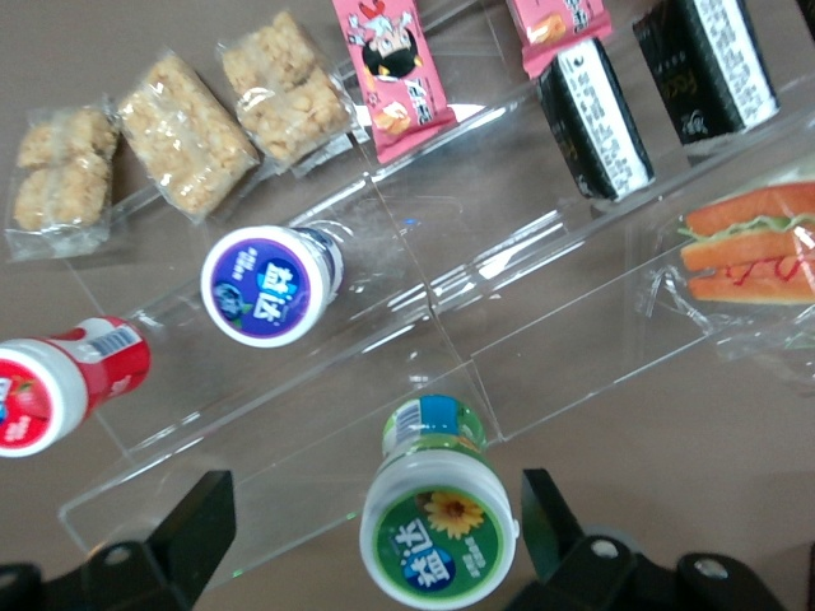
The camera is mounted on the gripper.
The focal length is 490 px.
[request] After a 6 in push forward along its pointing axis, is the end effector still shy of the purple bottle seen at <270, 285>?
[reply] No.
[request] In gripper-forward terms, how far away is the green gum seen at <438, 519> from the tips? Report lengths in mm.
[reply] The forward distance from the fingertips along the gripper's axis to the green gum seen at <438, 519> is 9 mm.
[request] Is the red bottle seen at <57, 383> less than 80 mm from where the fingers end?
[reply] No.
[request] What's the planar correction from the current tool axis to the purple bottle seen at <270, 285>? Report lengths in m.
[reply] To center the purple bottle seen at <270, 285> on the tool axis, the gripper moves 0.054 m to the left and 0.054 m up.
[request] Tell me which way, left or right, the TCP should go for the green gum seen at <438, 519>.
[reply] To grasp the green gum seen at <438, 519>, the jaws have to slide right.
